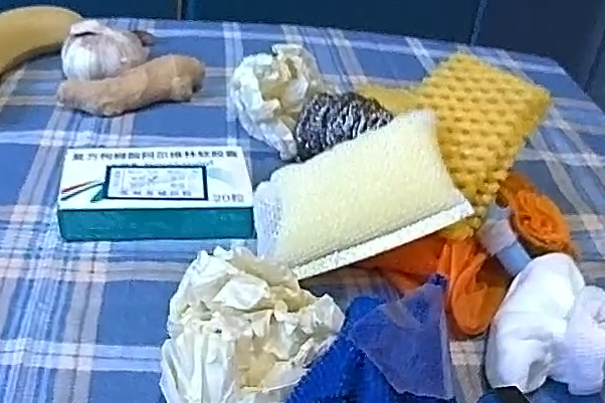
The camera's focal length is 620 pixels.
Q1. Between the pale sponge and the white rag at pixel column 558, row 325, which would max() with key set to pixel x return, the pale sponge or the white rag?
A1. the white rag

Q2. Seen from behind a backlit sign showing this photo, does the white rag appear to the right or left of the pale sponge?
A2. left

